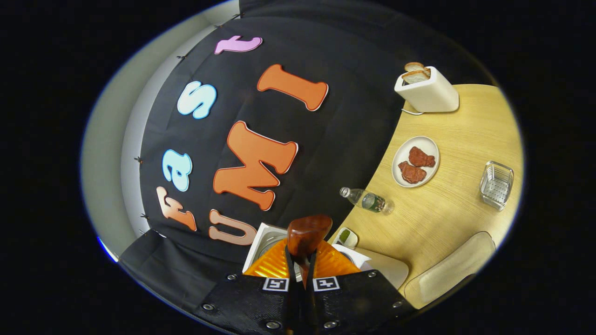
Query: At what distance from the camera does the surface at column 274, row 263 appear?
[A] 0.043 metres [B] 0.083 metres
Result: B
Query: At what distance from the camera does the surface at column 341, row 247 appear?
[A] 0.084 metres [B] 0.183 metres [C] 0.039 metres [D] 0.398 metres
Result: D
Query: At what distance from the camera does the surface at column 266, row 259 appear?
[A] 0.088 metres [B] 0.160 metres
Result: A
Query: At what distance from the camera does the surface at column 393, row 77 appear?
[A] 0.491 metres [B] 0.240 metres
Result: A
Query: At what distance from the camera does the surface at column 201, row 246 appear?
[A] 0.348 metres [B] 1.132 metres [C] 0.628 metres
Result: C
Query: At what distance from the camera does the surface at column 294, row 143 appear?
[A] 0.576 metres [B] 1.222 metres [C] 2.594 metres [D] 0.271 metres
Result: A
